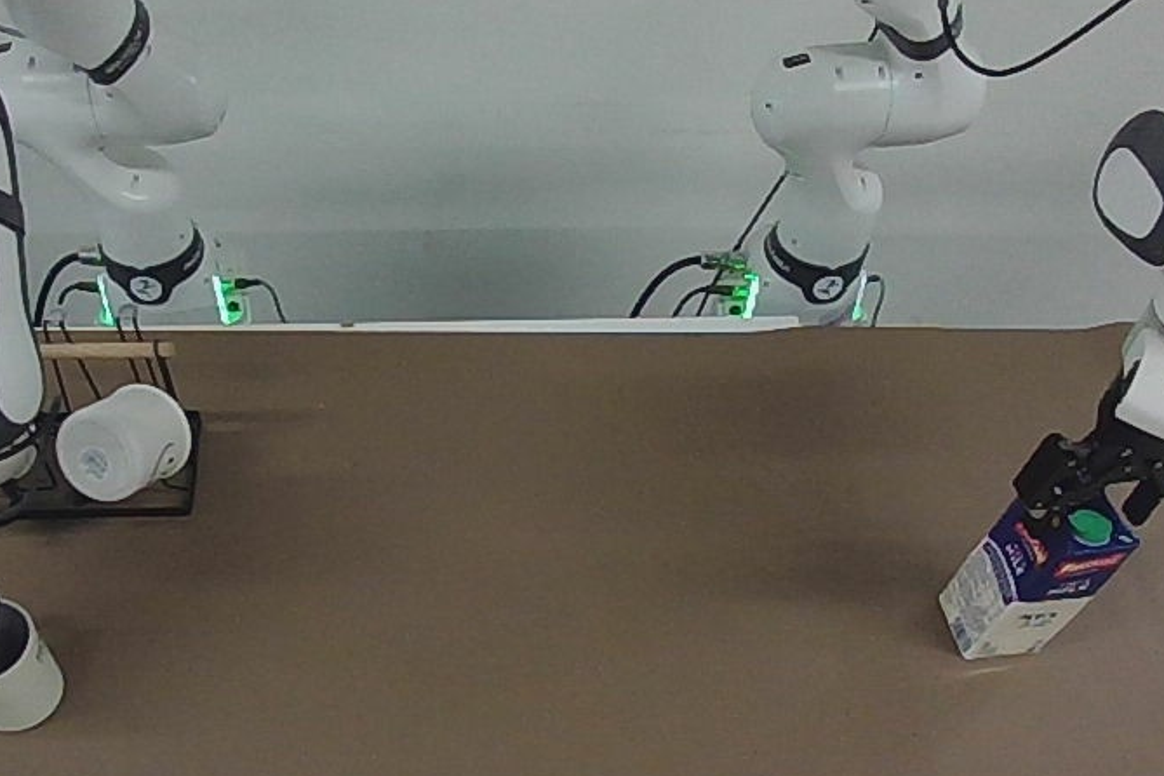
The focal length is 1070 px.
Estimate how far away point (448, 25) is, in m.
1.59
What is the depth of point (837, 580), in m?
1.05
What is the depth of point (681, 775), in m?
0.93
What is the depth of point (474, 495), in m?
1.11
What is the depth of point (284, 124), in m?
1.70
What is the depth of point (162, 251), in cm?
124.8
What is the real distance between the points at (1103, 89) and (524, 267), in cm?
98.5
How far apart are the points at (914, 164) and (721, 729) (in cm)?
129.8
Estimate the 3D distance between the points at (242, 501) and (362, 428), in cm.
15.4
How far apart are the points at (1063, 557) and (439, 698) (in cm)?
53.6
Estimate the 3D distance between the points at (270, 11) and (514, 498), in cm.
92.2
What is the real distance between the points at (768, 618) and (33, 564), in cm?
71.5
